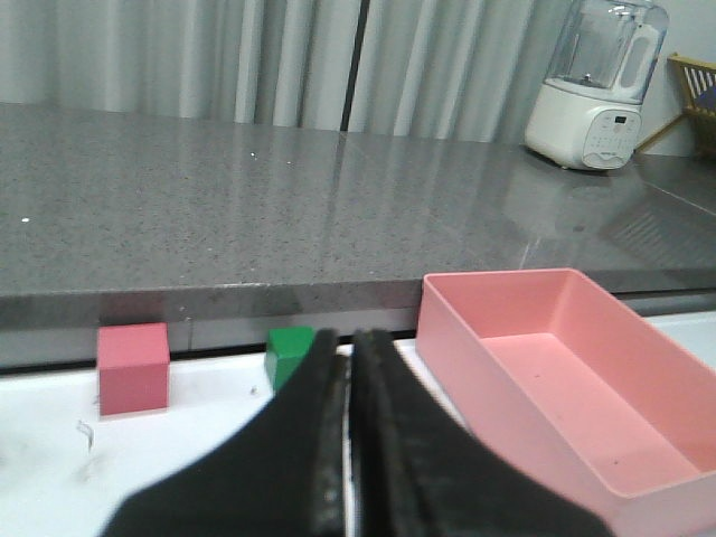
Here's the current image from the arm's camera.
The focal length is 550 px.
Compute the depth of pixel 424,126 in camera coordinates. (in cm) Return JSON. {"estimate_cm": 129.6}
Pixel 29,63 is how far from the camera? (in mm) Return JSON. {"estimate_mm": 957}
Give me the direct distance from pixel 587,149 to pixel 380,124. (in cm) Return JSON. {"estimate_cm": 46.1}
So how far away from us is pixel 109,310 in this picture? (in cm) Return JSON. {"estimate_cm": 53.5}
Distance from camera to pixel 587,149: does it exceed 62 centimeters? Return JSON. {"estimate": true}
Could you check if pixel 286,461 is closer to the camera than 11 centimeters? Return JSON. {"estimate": true}
